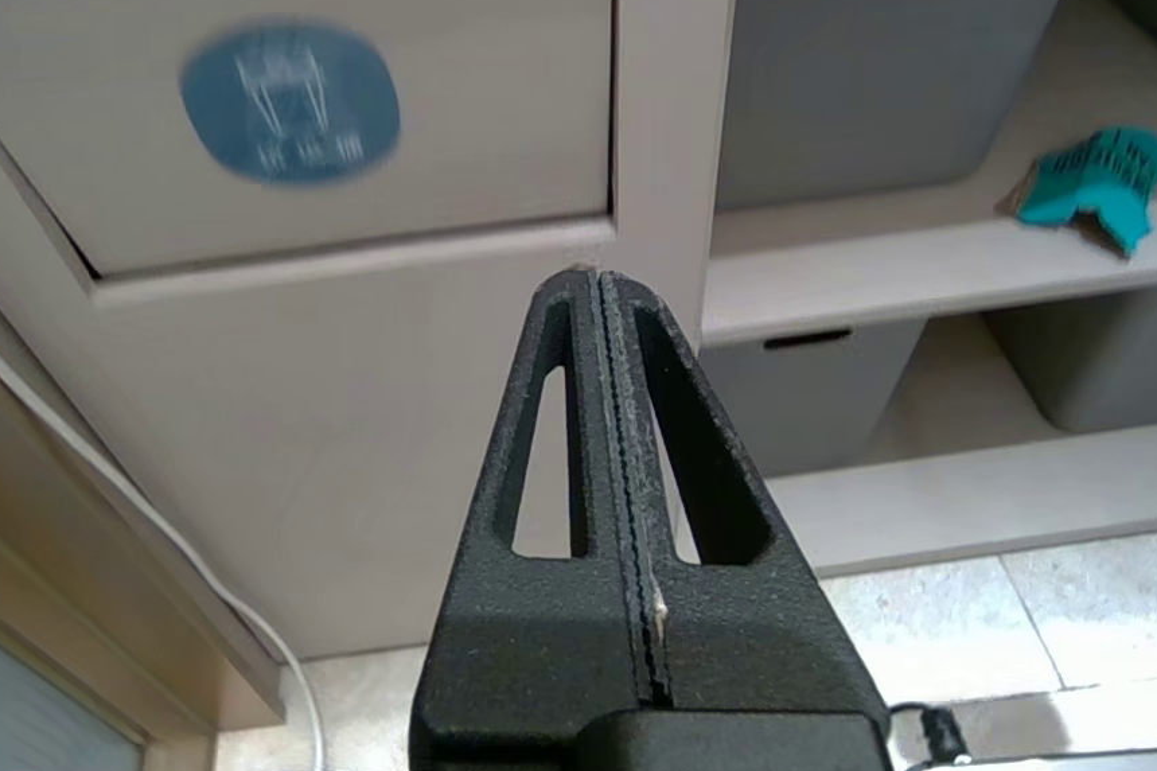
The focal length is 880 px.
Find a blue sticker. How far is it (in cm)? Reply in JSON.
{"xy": [288, 93], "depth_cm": 39.5}
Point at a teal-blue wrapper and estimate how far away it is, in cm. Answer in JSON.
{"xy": [1095, 180], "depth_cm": 61.1}
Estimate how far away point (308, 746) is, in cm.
84.4
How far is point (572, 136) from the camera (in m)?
0.440
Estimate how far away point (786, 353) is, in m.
0.766
